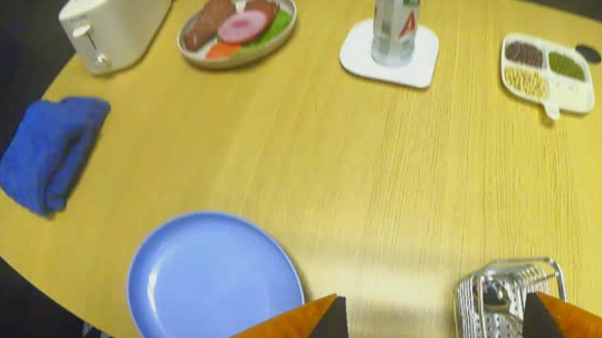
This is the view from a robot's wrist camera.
### How far back from the lens is pixel (569, 10)? [m]
0.536m

### If you measured from the camera, how much farther would pixel (566, 59) be than pixel (213, 307)? [m]
0.096m

### How far off is pixel (551, 96) from whoever took this picture? [m]
0.427m

